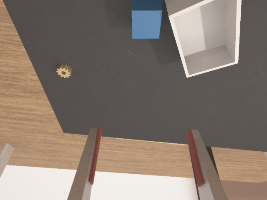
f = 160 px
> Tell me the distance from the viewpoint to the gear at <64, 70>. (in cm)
The camera is 37 centimeters from the gear at <64, 70>.
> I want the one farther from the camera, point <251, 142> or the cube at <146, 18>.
Probably point <251, 142>.
